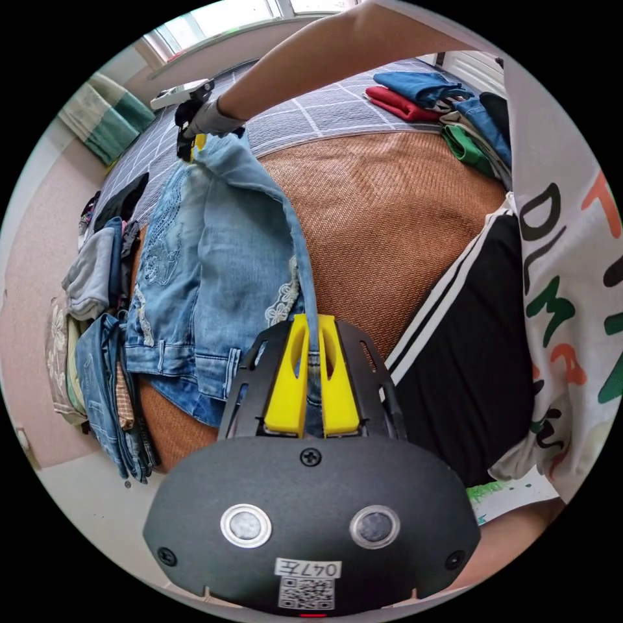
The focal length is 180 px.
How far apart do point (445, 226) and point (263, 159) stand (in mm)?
624

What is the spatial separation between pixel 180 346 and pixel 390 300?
562mm

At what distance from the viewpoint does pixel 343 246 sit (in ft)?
1.396

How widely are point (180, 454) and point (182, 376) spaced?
0.344 meters

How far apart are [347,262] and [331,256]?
41 mm

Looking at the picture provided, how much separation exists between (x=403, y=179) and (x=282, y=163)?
38.8cm

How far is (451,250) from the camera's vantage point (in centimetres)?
40.8

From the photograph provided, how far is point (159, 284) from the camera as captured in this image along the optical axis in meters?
0.453

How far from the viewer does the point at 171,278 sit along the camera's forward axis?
0.452 metres

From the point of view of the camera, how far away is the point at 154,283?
45.4cm

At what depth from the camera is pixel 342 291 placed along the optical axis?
16.51 inches

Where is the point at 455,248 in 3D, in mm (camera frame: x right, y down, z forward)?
(401, -195, 407)

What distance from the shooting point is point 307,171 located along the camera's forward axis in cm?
45.5

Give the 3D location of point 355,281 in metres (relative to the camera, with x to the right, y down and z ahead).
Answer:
(0.096, -0.085, 0.418)

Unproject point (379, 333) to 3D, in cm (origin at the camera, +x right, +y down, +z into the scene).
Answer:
(15.1, 3.6, 40.7)

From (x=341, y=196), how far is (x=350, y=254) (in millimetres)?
185

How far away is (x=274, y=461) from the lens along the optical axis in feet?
0.148

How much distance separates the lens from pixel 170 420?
44.0cm
